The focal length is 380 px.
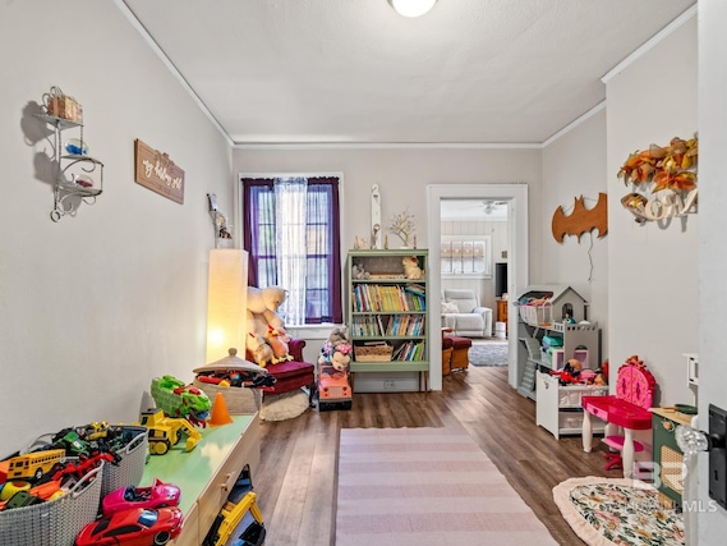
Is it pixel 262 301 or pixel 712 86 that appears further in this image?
pixel 262 301

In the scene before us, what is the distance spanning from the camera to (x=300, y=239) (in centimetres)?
410

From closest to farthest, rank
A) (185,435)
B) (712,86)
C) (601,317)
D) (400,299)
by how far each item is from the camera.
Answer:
(712,86), (185,435), (601,317), (400,299)

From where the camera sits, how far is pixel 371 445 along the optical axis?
2701 mm

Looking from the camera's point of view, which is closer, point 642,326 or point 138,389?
point 138,389

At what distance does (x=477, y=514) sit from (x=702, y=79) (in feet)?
6.44

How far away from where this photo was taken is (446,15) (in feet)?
6.83

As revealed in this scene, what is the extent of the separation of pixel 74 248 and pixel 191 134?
1.66 metres

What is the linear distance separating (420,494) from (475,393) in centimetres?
217

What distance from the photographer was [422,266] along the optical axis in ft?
13.5

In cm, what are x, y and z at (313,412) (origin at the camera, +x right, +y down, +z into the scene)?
(-46, 127, 343)

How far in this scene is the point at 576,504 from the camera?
2.00 meters

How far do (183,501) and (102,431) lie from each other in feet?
1.27

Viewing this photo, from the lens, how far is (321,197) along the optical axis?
409 centimetres

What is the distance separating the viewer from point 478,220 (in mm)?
8748

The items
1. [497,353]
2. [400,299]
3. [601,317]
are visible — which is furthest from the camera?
[497,353]

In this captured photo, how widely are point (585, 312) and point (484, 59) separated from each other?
7.47ft

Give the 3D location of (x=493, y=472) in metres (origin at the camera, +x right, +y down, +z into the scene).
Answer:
(0.79, 1.21, 2.32)

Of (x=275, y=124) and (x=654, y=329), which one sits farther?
(x=275, y=124)

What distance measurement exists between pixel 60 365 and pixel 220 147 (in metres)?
2.71

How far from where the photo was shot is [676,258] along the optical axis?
85.9 inches

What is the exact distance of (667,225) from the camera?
7.36ft

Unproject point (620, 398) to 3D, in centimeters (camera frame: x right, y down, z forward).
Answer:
(169, 82, 255)
